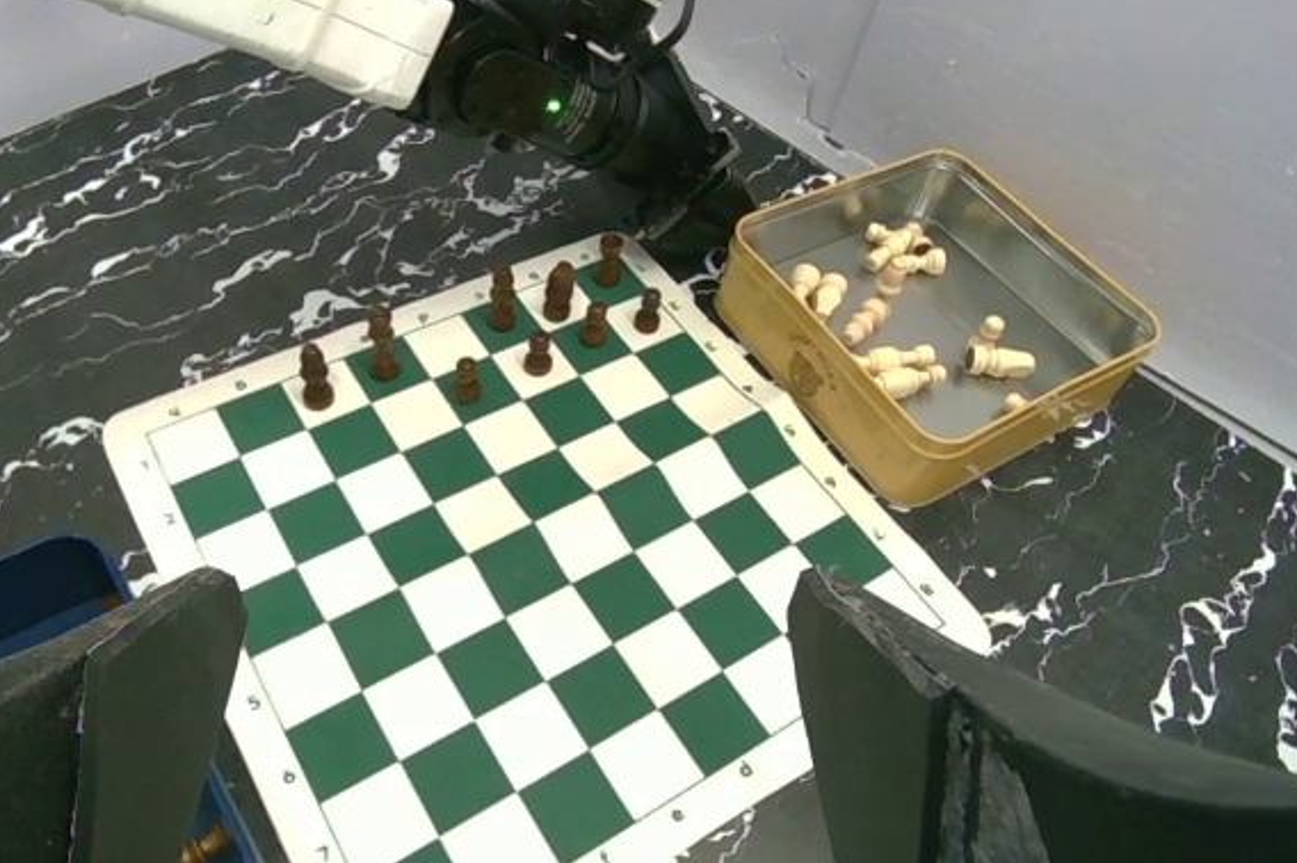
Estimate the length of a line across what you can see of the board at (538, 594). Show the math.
True size: about 33.1 cm
Opposite edges: (233, 733), (834, 461)
Size in pixels = sqrt((834 - 233)^2 + (733 - 461)^2) = 660 px
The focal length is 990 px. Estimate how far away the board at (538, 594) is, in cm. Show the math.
Distance = focal length * true size / size in pixels = 990 * 33.1 / 660 = 49.6 cm
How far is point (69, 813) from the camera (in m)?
0.10
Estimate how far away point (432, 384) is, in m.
0.55
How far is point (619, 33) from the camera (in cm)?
48.5
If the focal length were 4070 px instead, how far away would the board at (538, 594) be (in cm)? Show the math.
Distance = focal length * true size / size in pixels = 4070 * 33.1 / 660 = 204.1 cm
